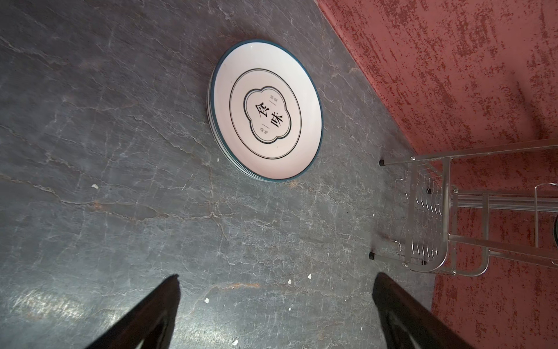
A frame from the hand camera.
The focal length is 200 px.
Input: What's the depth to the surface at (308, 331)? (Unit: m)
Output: 0.366 m.
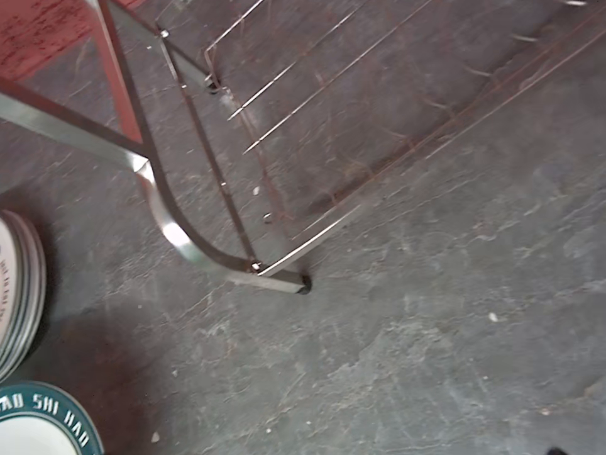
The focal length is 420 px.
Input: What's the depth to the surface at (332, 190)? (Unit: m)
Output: 0.376 m.
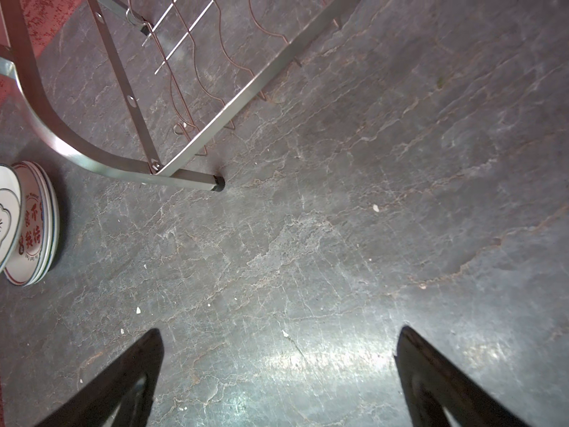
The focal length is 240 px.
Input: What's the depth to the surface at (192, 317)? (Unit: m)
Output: 0.283 m.
